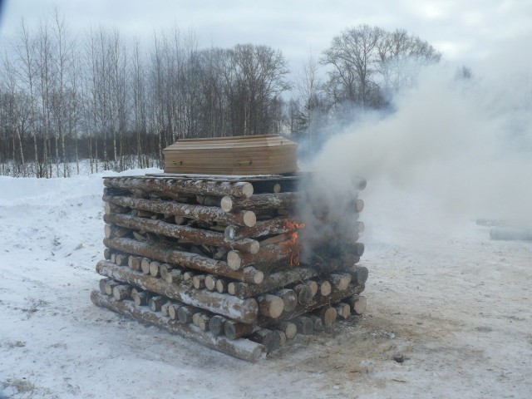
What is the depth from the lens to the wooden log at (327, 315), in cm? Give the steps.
Edge pixels: (320, 307), (333, 324)
Real size parallel to the image plane: about 29.4 cm
Size in the image = sqrt((333 - 320)^2 + (324 - 307)^2) = 21 px
Focal length: about 450 px
Distance from the camera = focal length * real size / size in the image = 450 * 29.4 / 21 = 630.0 cm
